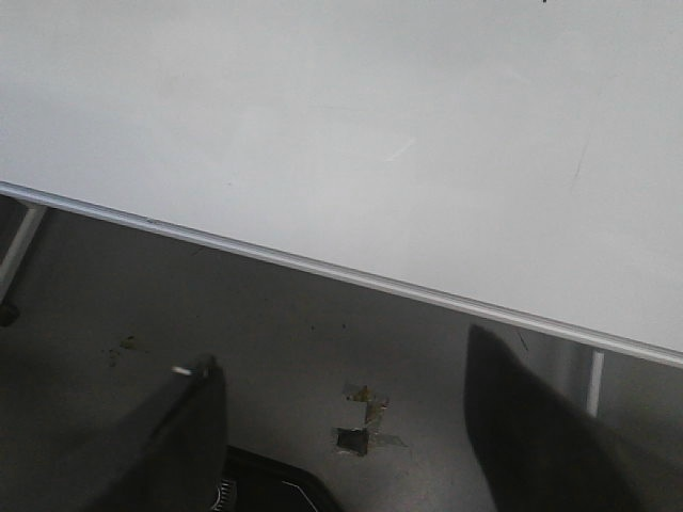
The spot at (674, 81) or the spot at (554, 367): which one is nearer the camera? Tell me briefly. Looks like the spot at (674, 81).
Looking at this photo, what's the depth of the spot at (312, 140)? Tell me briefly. The depth is 0.403 m.
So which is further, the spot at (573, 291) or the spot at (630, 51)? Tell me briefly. I'd go with the spot at (573, 291).
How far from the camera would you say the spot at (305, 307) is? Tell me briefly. The camera is 1.142 m from the spot at (305, 307).
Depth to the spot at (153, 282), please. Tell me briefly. Roughly 1.187 m from the viewpoint.
